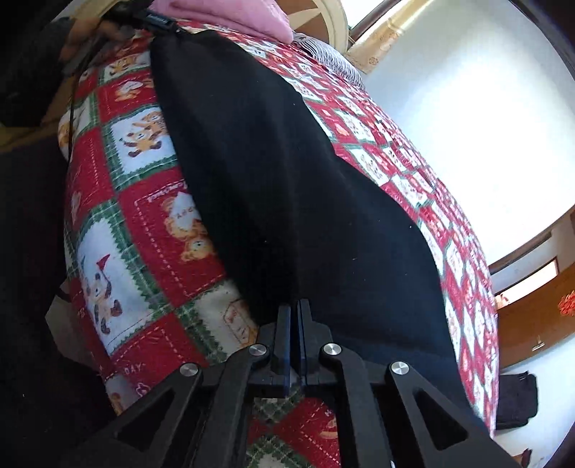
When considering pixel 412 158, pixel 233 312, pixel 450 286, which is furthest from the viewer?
pixel 412 158

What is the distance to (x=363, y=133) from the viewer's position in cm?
40.3

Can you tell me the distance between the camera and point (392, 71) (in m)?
1.557

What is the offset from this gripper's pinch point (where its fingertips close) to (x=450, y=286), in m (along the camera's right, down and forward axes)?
(0.269, 0.028, 0.166)

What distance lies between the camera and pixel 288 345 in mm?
76

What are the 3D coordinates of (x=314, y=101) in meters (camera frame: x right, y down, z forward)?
(0.044, -0.257, 0.325)

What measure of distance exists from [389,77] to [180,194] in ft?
8.391

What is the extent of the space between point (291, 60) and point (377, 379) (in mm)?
742

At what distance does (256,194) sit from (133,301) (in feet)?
0.283

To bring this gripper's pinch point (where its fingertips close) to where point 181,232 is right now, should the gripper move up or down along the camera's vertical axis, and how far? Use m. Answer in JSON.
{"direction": "up", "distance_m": 0.044}

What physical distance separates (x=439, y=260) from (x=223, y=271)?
1.160 ft

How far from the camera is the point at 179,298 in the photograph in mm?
86

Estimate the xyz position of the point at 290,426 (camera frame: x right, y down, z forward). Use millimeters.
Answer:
(0, 90, 85)

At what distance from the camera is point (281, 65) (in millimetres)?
378

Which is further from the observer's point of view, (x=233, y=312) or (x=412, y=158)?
(x=412, y=158)

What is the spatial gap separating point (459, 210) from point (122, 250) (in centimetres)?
153.3

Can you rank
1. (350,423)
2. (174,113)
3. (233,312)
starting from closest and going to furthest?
1. (350,423)
2. (233,312)
3. (174,113)

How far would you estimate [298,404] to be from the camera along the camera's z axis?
9.3 centimetres

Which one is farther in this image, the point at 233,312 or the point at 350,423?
the point at 233,312

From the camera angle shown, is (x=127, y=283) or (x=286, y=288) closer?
(x=127, y=283)

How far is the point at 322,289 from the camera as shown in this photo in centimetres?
12.6

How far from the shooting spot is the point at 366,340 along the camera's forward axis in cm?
12.6

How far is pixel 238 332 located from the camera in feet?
0.311

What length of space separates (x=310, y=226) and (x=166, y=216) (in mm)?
84

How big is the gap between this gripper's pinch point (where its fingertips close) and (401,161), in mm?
570

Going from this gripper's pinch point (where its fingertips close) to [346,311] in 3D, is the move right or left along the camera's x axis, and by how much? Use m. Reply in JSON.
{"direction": "right", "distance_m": 0.033}

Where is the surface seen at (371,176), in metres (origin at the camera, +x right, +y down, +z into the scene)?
(0.119, -0.105, 0.294)
